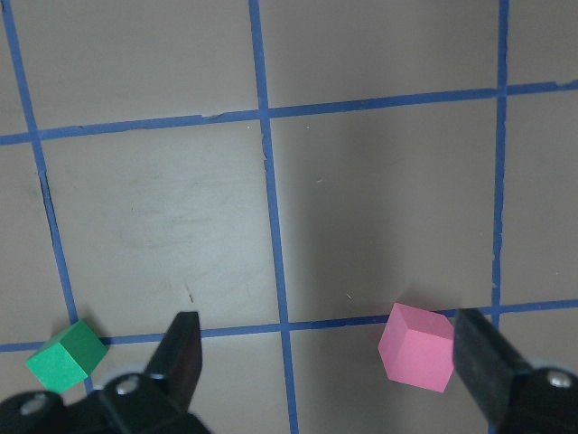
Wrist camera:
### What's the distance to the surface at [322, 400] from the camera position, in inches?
Approximately 19.7 inches.

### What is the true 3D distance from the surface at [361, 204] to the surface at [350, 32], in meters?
Approximately 0.171 meters.

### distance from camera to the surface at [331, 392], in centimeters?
Approximately 49.8 centimeters.

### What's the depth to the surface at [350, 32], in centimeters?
Approximately 40.7 centimeters.

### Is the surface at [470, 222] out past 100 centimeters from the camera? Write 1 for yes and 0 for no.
0

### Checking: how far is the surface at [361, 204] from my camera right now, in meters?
Approximately 0.446 meters.

